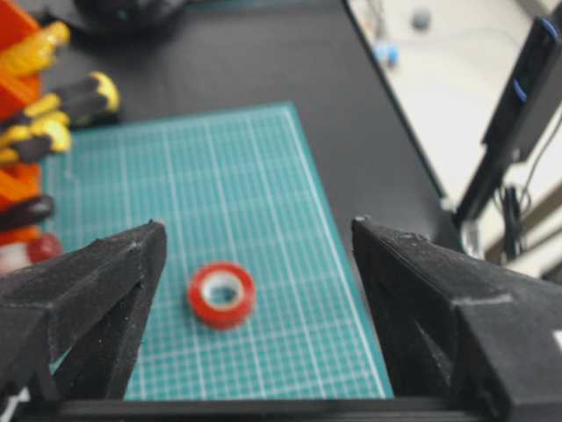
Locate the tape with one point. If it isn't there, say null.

(221, 294)

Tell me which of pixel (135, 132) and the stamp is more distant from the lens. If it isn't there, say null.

null

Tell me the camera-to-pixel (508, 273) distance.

Roughly 11.0 centimetres.

